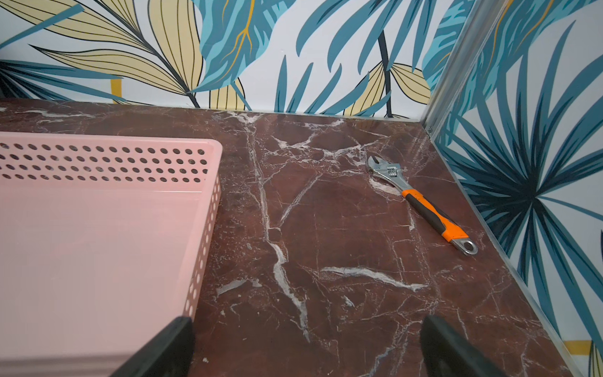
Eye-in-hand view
Of the spot at pixel (520, 294) and the spot at pixel (357, 36), the camera is closer to the spot at pixel (520, 294).
Of the two, the spot at pixel (224, 366) and the spot at pixel (353, 217), the farther is the spot at pixel (353, 217).
The vector from the spot at pixel (353, 217) to the spot at pixel (336, 180) has a length of 7.2cm.
The spot at pixel (336, 180) lies at roughly 39.7cm from the camera.
Of the spot at pixel (344, 202) and the spot at pixel (124, 323), the one nearer the lens is the spot at pixel (124, 323).
